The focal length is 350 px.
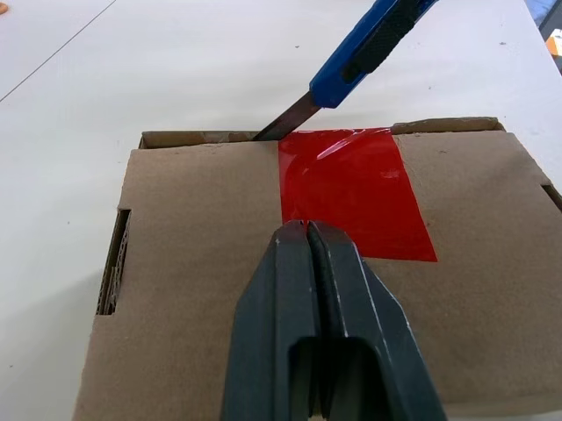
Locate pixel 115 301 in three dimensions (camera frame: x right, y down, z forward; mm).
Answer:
(-45, 24, 93)

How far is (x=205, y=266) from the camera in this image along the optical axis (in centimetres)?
10.1

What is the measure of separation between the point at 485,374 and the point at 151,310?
0.283ft

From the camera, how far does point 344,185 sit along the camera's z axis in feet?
0.390

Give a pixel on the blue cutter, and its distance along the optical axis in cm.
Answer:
[370, 44], 11.0 cm

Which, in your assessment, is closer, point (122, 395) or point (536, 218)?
point (122, 395)

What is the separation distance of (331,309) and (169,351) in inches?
1.86

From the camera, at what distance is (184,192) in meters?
0.115

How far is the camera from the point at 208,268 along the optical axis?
3.95 inches

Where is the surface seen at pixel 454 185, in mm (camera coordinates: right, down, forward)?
(60, -9, 119)

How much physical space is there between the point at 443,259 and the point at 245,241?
59mm

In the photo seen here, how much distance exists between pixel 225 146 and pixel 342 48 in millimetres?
53

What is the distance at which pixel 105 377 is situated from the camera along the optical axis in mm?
81

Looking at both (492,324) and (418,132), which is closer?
(492,324)

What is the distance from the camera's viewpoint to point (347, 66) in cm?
11.7

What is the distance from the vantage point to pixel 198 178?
0.390 feet

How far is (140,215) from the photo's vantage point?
10.9cm
